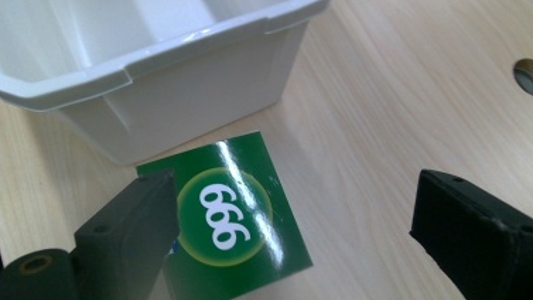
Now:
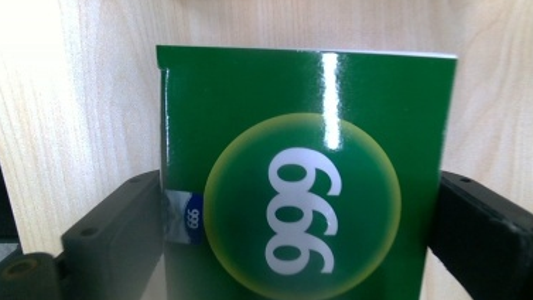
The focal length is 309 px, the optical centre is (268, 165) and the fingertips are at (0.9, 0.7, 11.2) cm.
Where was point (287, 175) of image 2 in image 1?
[209, 199]
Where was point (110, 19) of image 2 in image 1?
[94, 190]
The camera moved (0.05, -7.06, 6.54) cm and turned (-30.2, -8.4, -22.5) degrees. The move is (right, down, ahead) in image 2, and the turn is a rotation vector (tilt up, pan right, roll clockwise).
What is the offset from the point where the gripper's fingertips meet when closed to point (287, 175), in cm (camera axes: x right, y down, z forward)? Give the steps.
Match in image 1: (209, 199)
Lens distortion: small
Without the rotation = (209, 199) rotated by (30.2, 8.4, 22.5) degrees = (276, 14)
Disparity in y = 14 - 175 = -161 px
Pixels from centre = 14 - 165 = -151 px
Depth = (focal length · move down - pixels from centre · move ahead) / disparity = (309 · (-7.06) - (-151) · 6.54) / (-161) = (-2181.54 - (-987.54)) / (-161) = -1194 / (-161) = 7.4 cm
Right of the camera = (x - centre x) · depth / focal length = (287 - 268) · 7.4 / 309 = 0.5 cm
Down from the camera = (y - centre y) · depth / focal length = (175 - 165) · 7.4 / 309 = 0.2 cm
From the fingertips = (right, down, depth) - fingertips = (0.5, 0.2, 7.4) - (0.9, 0.7, 11.2) = (-0.4, -0.5, -3.8) cm
Would the fingertips close on that exact spot? maybe
